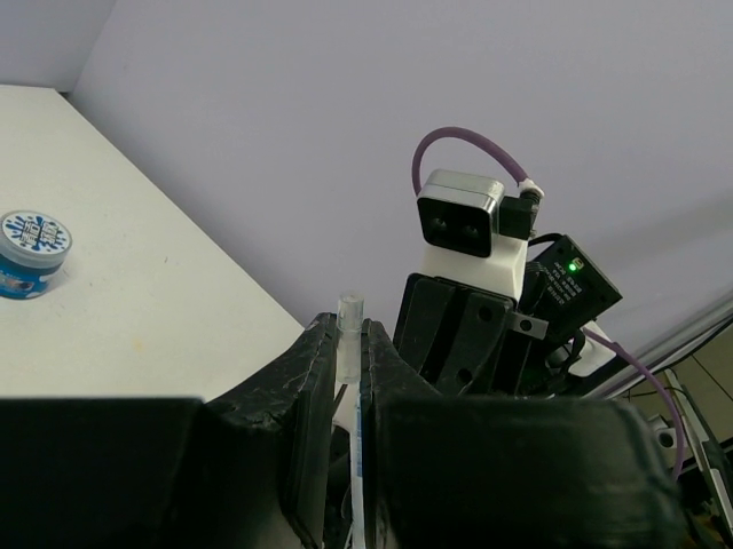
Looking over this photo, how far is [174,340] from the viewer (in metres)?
0.57

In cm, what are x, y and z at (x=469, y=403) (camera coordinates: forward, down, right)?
(3.4, 0.9, 0.8)

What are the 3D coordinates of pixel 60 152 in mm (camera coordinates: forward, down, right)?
(657, -186, -453)

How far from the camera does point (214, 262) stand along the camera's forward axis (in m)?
0.74

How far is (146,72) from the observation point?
754 millimetres

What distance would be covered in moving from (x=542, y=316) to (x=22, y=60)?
0.82 m

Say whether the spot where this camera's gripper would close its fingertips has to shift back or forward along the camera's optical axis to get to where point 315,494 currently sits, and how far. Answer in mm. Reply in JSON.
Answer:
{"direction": "back", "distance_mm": 63}

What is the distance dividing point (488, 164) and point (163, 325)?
0.51 m

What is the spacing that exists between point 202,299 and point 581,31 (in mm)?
643

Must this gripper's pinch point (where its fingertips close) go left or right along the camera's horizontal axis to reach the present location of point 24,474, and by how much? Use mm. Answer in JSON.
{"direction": "left", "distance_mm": 17}

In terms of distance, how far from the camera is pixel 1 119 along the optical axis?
0.62 metres

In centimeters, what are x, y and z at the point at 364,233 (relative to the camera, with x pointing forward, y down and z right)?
(76.0, -7.5, -0.3)

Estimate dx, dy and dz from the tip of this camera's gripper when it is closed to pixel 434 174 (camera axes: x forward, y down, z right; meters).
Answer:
(0.094, -0.073, 0.043)

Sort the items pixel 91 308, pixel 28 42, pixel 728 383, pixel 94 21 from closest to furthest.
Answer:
pixel 91 308
pixel 28 42
pixel 94 21
pixel 728 383

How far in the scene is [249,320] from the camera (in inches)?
27.63

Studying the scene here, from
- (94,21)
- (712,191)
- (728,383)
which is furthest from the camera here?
(728,383)

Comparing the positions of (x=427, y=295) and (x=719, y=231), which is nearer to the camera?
(x=427, y=295)

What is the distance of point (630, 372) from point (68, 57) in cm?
104.1

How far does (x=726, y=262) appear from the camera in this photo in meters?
0.64

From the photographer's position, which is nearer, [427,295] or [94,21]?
[427,295]

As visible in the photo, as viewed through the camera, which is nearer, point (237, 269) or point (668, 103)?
point (668, 103)

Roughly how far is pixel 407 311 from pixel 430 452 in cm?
21.7

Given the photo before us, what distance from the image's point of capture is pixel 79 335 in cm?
48.5

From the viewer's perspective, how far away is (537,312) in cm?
29.7

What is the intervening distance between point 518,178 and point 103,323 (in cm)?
48.3

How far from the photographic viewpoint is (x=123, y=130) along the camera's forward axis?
0.80 m

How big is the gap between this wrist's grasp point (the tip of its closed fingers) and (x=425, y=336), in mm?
96
